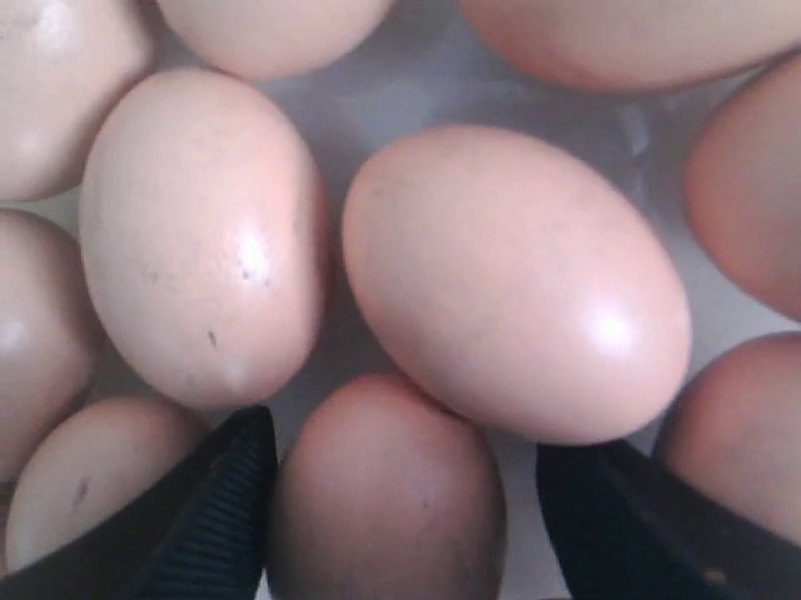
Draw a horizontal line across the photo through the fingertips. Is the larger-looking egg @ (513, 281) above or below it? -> above
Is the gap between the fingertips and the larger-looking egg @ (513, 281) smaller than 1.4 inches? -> no
